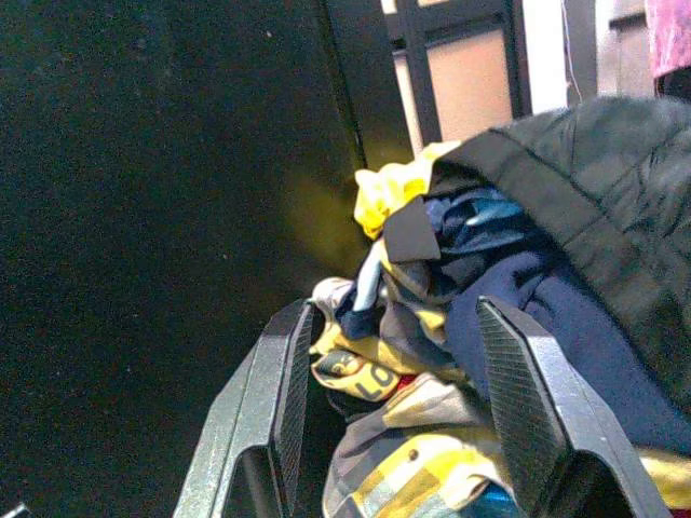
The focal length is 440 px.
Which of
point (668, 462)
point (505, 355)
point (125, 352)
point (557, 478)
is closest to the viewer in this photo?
point (557, 478)

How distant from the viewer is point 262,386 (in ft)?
0.26

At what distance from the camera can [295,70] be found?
1.528ft

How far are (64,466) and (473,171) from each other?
41.0cm

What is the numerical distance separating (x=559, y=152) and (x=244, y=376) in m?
0.24

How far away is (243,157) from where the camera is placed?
436 mm

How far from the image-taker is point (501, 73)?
109.9 centimetres

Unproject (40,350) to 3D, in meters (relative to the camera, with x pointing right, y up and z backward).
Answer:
(-0.241, -0.077, -0.352)

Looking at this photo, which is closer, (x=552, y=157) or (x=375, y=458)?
(x=552, y=157)

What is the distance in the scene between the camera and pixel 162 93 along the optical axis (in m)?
0.38

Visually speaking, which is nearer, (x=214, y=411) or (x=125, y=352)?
(x=214, y=411)

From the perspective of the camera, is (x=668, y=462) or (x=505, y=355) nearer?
(x=505, y=355)

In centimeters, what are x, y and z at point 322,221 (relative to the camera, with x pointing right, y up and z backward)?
(-2.4, 3.7, -50.8)

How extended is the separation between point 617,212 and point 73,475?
1.503ft

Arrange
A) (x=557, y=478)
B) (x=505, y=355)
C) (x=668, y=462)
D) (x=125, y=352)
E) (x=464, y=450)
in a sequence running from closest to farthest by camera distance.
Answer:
1. (x=557, y=478)
2. (x=505, y=355)
3. (x=668, y=462)
4. (x=464, y=450)
5. (x=125, y=352)

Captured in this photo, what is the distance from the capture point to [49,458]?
0.37 meters

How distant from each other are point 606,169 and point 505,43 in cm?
99.9

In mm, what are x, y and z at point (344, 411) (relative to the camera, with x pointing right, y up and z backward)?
(1, -135, -377)

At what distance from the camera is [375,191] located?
510 millimetres

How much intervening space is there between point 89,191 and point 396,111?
1.261ft

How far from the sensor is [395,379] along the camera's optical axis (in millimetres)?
360

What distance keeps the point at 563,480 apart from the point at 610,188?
21.1 centimetres

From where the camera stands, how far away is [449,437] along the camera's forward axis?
312 millimetres
